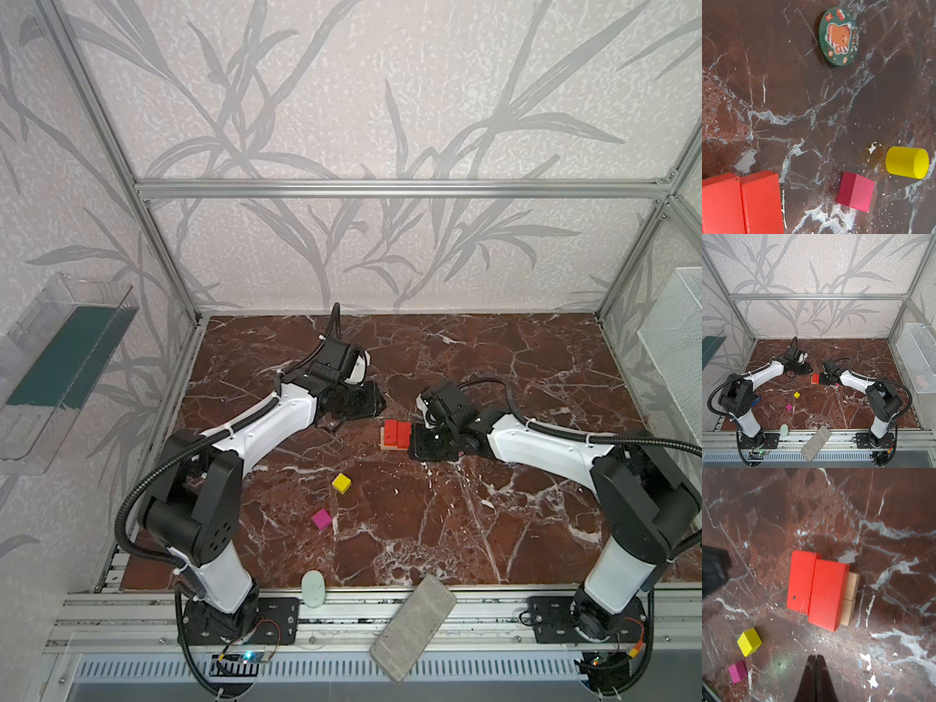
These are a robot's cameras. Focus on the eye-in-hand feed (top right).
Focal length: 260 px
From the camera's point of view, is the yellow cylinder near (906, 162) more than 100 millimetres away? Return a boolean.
True
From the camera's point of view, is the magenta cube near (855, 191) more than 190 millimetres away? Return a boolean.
True
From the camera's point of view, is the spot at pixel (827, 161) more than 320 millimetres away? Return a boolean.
False
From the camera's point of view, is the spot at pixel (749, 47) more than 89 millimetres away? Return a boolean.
True
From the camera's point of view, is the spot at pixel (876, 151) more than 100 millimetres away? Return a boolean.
True
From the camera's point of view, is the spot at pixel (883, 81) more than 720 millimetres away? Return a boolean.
False
